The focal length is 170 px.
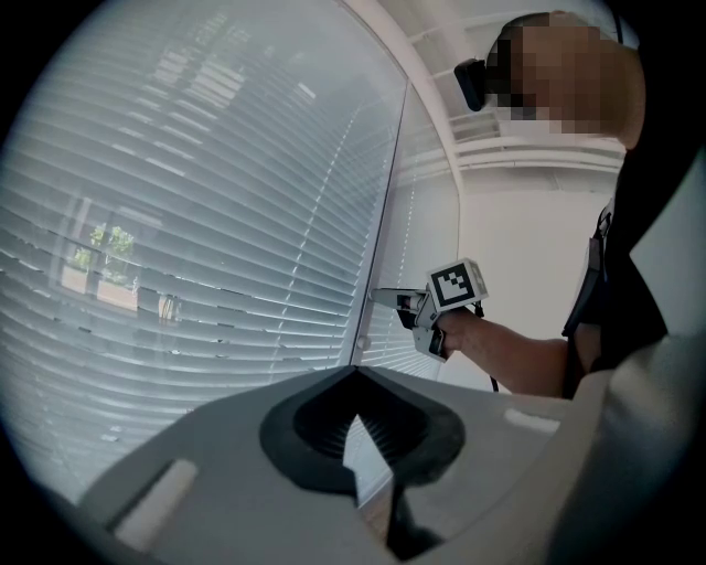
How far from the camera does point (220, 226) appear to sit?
165mm

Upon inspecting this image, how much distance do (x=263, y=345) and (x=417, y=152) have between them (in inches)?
34.96

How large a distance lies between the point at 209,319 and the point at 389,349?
1.561 ft

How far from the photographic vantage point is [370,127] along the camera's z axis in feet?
1.195

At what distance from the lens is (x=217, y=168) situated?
0.150m

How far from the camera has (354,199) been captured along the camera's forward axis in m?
0.346

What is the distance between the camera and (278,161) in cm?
21.0

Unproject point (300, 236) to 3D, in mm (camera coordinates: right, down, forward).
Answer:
(-89, -73, 260)

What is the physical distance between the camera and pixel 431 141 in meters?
0.786

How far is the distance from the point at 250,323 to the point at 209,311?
0.059 m

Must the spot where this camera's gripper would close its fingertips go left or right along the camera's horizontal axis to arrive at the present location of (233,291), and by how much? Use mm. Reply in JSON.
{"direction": "left", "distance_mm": 163}

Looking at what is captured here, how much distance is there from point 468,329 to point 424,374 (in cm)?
80.7

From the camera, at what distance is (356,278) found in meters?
0.364

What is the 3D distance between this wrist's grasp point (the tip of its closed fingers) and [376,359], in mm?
380

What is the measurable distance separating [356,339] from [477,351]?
0.232 metres

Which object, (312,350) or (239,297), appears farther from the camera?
(312,350)

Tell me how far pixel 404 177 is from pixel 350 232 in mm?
360

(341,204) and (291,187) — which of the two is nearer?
(291,187)

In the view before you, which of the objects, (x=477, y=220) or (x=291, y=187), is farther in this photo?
(x=477, y=220)

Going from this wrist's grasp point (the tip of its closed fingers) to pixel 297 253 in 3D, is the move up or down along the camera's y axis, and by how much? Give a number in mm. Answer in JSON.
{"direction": "up", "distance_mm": 99}

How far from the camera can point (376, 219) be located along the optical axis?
0.399 meters

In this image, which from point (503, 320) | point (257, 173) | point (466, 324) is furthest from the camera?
point (503, 320)

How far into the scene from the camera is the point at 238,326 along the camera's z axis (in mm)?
192

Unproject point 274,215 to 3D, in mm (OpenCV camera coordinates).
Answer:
(-118, -96, 220)

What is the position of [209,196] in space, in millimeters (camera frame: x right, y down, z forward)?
(-175, -102, 149)

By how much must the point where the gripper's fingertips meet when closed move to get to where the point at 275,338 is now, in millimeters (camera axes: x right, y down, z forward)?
(-131, 34, 125)

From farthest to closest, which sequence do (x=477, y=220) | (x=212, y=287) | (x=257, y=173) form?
(x=477, y=220), (x=257, y=173), (x=212, y=287)
